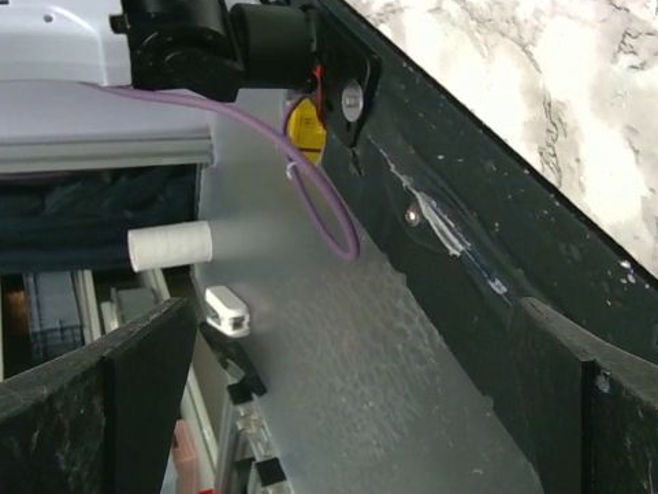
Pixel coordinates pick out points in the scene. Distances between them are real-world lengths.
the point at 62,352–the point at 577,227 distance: 92 inches.
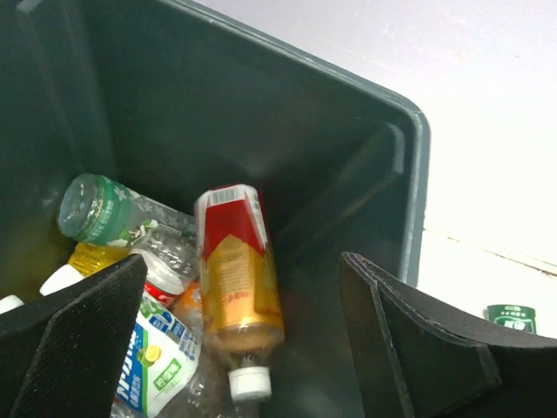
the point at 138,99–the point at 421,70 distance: 12 inches.
